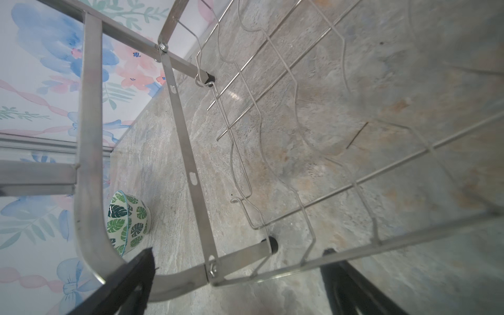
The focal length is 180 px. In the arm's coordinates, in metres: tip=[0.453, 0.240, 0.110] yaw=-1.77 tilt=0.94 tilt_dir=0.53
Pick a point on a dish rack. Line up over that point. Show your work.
Dish rack: at (34, 178)
Where the gripper would land: (304, 230)
Error right in the picture ≈ -0.068 m
Error up in the picture ≈ 0.039 m
Picture right, in the arm's axes = (cos(yaw), sin(yaw)) = (cos(-1.77), sin(-1.77)) = (-0.198, -0.980)
Picture up, in the arm's axes = (-sin(yaw), cos(yaw)) = (0.980, -0.198)
Move = error right · picture right + error up · picture up = -0.068 · (-0.198, -0.980) + 0.039 · (0.980, -0.198) = (0.052, 0.059) m
Target = tip + move = (0.453, 0.240) + (0.052, 0.059) = (0.505, 0.299) m
Length of the move = √(0.052² + 0.059²) = 0.079 m
Lined up to begin with (within 0.02 m)? 0.079 ≥ 0.02, so no
